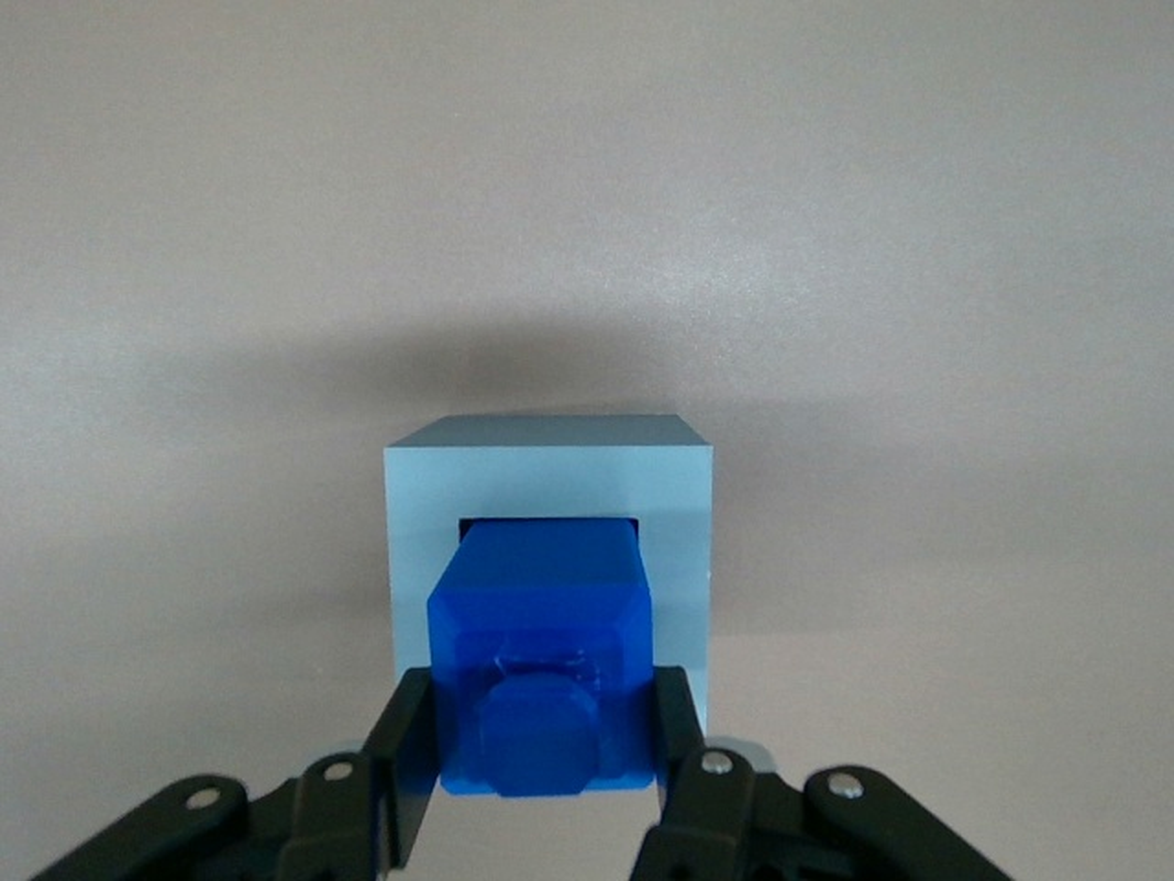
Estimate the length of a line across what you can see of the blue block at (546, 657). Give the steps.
Physical size ≈ 4.3 cm
Endpoints: (431, 657), (652, 657)
Size in pixels = 652 − 431 = 221 px
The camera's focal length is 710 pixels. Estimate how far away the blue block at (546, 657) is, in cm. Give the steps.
Depth = focal length × physical size ÷ size in pixels = 710 × 4.3 ÷ 221 = 13.8 cm
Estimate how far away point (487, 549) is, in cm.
16.5
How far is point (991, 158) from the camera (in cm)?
25.8
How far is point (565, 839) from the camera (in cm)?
29.9
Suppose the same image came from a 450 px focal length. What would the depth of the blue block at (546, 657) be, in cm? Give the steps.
Depth = focal length × physical size ÷ size in pixels = 450 × 4.3 ÷ 221 = 8.8 cm
